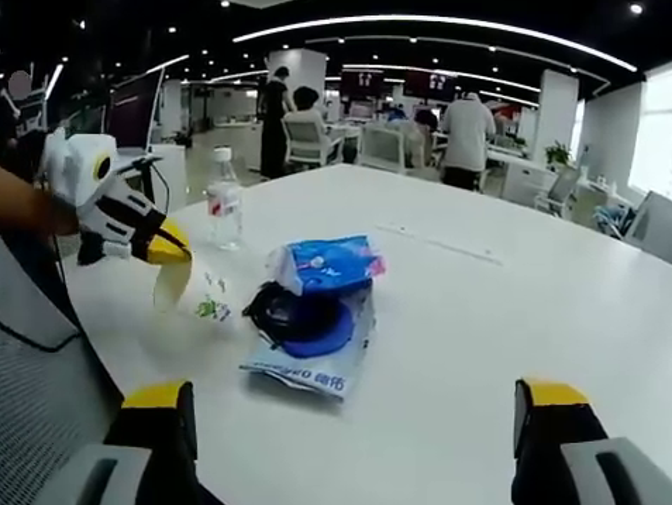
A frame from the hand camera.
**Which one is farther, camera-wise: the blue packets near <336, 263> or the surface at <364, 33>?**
The surface at <364, 33> is the more distant one.

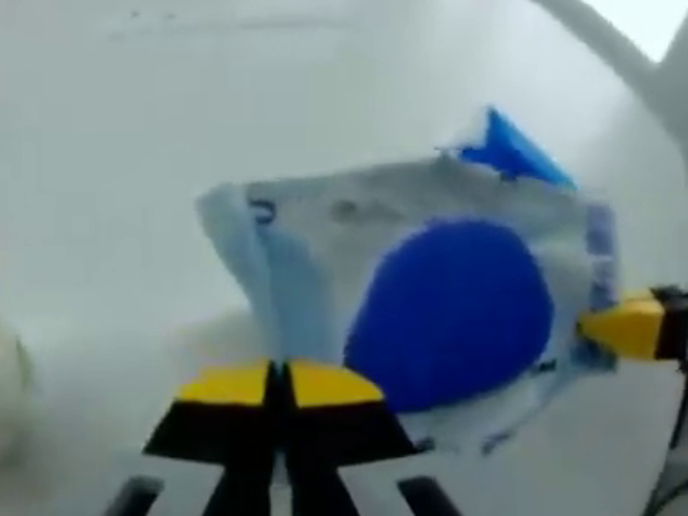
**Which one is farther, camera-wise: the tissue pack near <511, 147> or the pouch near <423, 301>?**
The tissue pack is the more distant one.

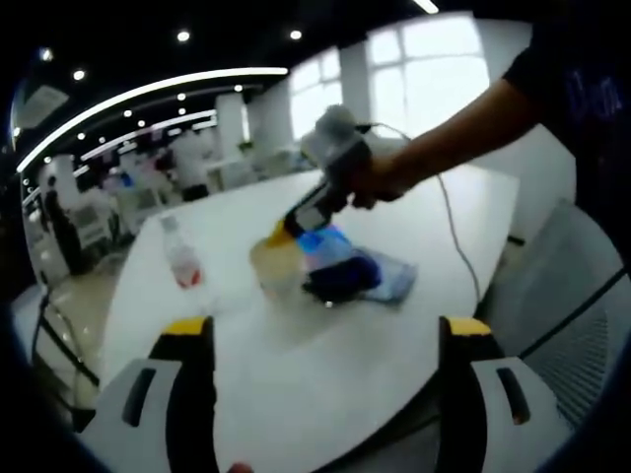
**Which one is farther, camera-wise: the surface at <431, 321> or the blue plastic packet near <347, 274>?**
The blue plastic packet near <347, 274> is the more distant one.

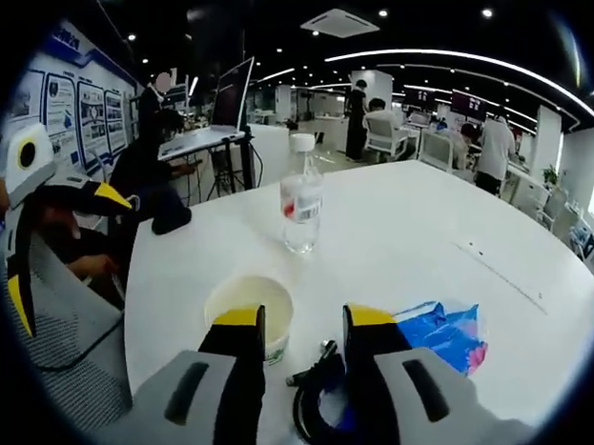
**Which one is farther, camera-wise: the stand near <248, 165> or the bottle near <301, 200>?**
The stand is the more distant one.

